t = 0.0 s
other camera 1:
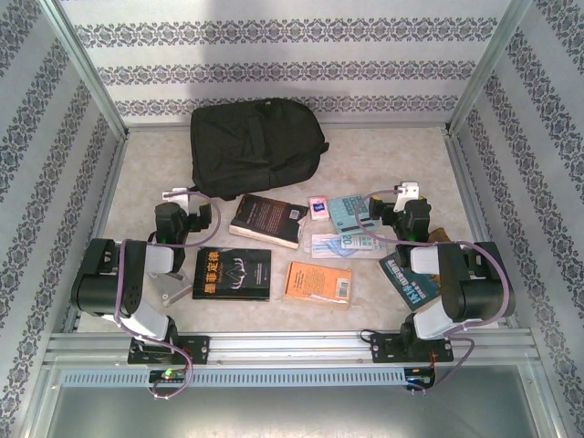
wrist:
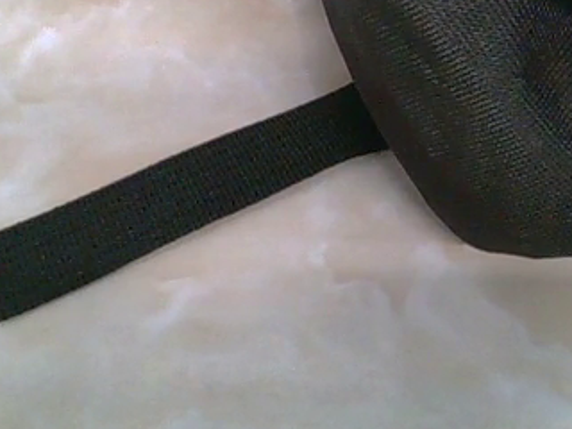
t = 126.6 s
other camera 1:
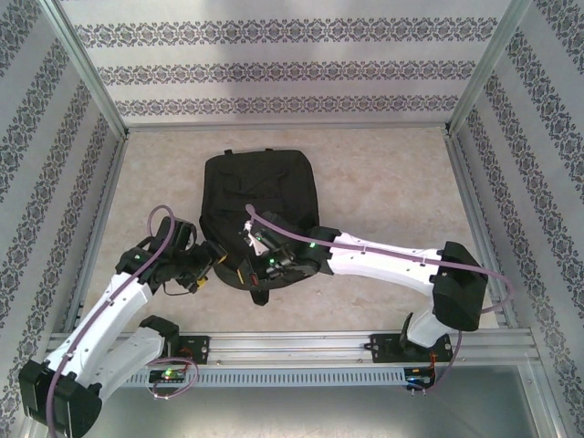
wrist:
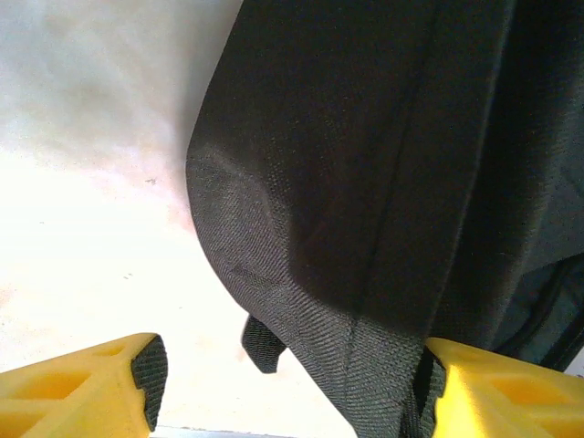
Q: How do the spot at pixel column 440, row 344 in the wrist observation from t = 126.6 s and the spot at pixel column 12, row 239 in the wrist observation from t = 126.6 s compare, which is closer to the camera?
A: the spot at pixel column 440, row 344 in the wrist observation from t = 126.6 s
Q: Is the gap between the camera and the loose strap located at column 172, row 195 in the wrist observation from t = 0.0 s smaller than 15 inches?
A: yes
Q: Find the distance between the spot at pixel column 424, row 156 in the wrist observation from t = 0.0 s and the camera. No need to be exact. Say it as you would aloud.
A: six inches
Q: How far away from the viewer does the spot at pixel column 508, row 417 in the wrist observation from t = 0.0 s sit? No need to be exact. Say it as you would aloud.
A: six inches
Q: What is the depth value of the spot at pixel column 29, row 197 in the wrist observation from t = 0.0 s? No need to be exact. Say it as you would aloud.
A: eight inches
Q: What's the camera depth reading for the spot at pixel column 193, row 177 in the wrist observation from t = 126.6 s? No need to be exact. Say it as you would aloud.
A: six inches
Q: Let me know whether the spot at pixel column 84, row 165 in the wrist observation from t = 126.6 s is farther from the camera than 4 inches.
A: yes
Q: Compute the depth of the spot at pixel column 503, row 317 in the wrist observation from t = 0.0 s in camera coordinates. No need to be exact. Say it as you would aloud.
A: seven inches
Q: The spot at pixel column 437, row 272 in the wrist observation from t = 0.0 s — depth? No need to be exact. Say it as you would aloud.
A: seven inches
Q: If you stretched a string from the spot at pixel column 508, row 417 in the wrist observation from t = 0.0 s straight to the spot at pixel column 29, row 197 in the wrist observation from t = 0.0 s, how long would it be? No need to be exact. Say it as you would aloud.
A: five inches
